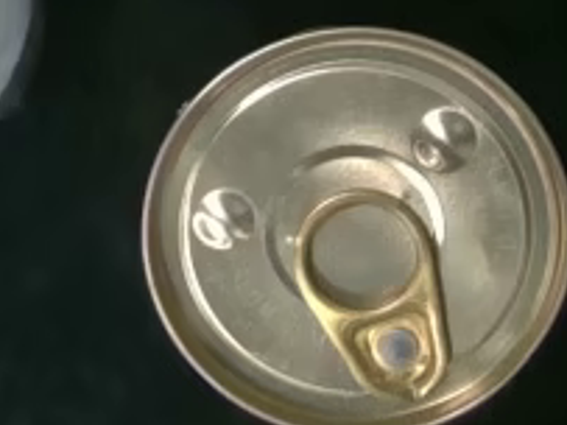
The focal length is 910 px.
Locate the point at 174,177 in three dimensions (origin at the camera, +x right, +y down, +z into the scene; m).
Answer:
(-0.017, -0.006, 0.142)

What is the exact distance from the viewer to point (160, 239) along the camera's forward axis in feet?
0.48

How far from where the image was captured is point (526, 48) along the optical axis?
0.16 m

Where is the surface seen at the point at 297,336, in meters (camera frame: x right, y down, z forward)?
(0.002, 0.020, 0.148)

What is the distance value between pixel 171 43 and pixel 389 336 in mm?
67

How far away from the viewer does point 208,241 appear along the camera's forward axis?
144 millimetres

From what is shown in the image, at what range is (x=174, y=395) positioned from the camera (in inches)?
7.31

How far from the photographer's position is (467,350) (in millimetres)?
145

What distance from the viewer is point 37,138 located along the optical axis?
174 mm

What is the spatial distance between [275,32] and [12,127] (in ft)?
0.18

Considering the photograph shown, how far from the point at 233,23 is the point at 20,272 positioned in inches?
2.58

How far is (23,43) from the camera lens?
16.6cm

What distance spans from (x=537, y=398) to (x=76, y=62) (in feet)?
0.36

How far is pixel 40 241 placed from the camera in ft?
0.59

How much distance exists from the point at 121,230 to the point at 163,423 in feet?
0.13

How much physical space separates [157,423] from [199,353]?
0.04 m

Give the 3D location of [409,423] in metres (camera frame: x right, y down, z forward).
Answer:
(0.020, 0.033, 0.149)

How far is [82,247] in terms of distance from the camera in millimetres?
179

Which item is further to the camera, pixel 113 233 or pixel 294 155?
pixel 113 233

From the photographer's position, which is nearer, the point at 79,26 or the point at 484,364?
the point at 484,364

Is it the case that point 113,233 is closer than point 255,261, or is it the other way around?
point 255,261
